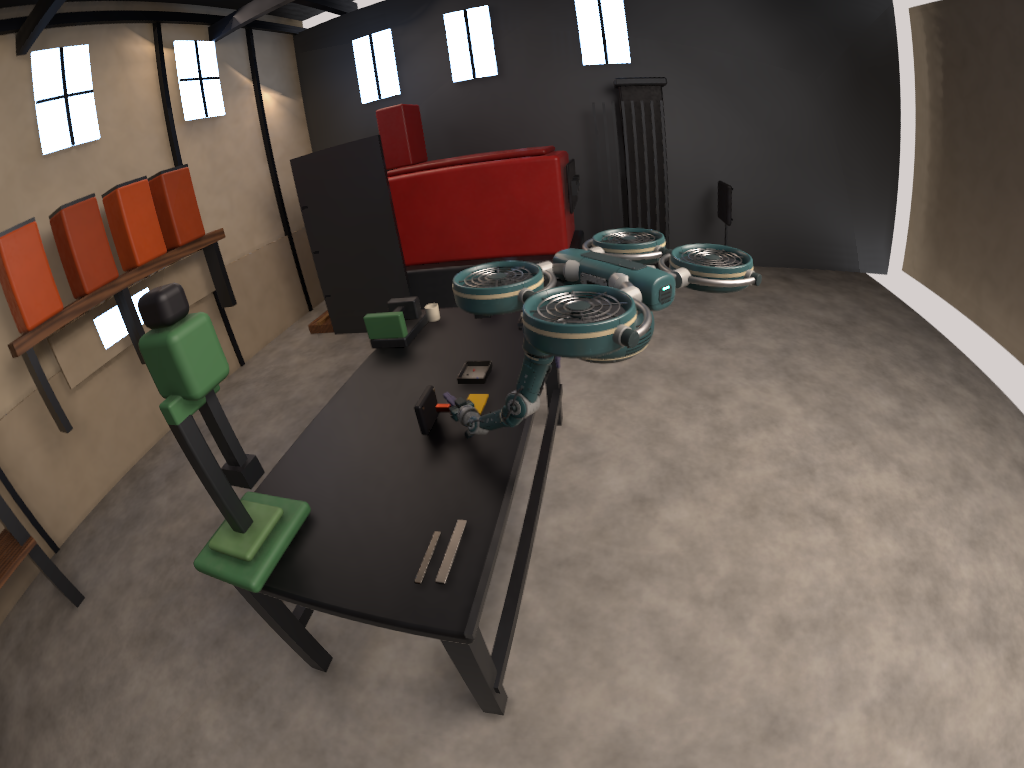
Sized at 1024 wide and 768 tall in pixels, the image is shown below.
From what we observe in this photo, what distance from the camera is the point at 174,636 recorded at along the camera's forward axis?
64.63 inches

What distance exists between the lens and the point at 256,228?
15.103ft

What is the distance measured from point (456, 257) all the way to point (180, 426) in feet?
12.701

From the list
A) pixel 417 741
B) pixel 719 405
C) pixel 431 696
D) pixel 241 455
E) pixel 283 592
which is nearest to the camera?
pixel 283 592

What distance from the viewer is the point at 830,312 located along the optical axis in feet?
12.678

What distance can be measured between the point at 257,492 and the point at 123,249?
9.134 feet

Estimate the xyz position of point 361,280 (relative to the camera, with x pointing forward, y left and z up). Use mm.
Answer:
(4374, 1544, 1062)

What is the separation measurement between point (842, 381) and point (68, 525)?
626.9 cm

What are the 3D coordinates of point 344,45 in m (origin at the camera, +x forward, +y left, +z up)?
(4.555, 2.240, 4.528)

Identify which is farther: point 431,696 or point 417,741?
point 431,696

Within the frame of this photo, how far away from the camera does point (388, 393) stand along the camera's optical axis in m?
1.920

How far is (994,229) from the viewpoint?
8.889 feet

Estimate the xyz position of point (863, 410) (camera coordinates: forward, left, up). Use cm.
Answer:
(252.0, -249.2, -18.8)

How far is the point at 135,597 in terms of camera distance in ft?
6.000

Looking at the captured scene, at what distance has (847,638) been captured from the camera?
4.314 ft

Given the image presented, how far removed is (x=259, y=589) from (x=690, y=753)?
5.001 feet

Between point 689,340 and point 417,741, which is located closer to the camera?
point 417,741

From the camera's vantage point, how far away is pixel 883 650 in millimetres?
1200

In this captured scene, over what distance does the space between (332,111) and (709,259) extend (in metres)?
6.055

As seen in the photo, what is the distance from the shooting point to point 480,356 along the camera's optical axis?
2.109 m

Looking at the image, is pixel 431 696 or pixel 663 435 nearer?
pixel 431 696

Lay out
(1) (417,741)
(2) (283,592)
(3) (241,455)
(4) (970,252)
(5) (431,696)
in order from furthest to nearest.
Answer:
1. (4) (970,252)
2. (5) (431,696)
3. (1) (417,741)
4. (3) (241,455)
5. (2) (283,592)

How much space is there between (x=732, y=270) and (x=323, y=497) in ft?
4.632
